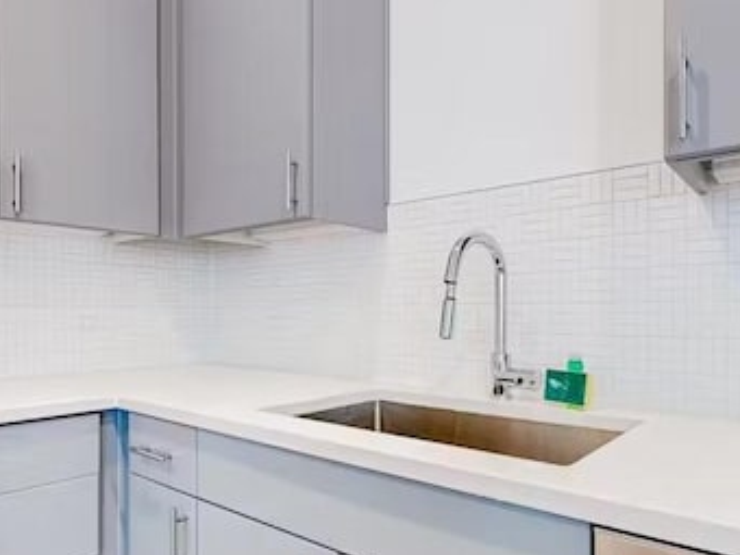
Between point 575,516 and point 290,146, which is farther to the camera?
point 290,146

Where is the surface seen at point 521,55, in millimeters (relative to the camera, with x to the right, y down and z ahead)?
(395, -560, 1423)

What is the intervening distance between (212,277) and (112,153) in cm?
67

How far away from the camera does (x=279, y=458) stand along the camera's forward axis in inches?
43.9

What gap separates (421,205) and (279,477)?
86 cm

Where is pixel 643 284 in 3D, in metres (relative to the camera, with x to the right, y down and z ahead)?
(0.61, 0.01, 1.16)

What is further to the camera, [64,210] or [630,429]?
[64,210]

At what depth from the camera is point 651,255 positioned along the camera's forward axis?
1147mm

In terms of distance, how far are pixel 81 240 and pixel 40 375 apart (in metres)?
0.46

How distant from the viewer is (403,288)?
1.68 m

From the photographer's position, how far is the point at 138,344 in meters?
2.28

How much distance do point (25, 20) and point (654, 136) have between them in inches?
65.2

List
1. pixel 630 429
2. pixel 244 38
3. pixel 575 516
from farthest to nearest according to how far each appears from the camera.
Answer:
pixel 244 38 > pixel 630 429 > pixel 575 516

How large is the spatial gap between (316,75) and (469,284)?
0.68m

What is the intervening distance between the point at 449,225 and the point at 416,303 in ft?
0.82

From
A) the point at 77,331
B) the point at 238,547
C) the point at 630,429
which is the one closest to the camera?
the point at 630,429

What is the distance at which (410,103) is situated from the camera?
5.54ft

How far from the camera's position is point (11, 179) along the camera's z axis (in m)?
1.73

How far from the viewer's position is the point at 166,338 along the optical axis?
92.5 inches

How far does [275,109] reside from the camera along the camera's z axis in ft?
5.40

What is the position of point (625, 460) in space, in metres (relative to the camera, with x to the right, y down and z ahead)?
(0.38, 0.28, 0.77)

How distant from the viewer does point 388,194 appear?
173 centimetres

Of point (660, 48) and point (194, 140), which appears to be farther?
point (194, 140)
